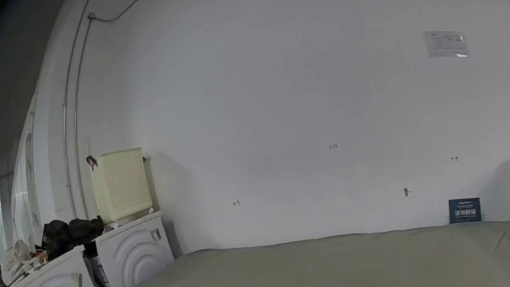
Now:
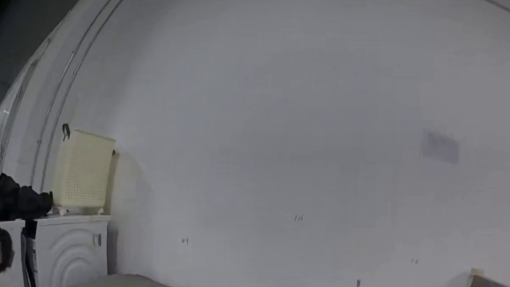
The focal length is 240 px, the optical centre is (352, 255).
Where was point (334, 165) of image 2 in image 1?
[350, 90]
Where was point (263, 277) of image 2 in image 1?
[315, 210]
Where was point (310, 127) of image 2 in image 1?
[315, 64]
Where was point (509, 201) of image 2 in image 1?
out of view
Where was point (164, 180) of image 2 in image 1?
[198, 161]
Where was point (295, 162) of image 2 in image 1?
[312, 99]
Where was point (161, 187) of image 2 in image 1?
[198, 167]
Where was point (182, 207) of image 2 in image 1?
[223, 175]
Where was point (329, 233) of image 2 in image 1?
[364, 152]
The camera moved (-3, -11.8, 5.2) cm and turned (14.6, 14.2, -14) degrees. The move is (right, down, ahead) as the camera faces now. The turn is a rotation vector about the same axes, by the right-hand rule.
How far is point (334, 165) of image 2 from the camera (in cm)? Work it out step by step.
Same point in image 1: (350, 90)
Lens distortion: too large to triangulate
Estimated depth ≈ 115.4 cm
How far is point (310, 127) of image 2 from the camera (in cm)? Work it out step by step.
Same point in image 1: (315, 64)
Lens distortion: too large to triangulate
Estimated depth ≈ 112.2 cm
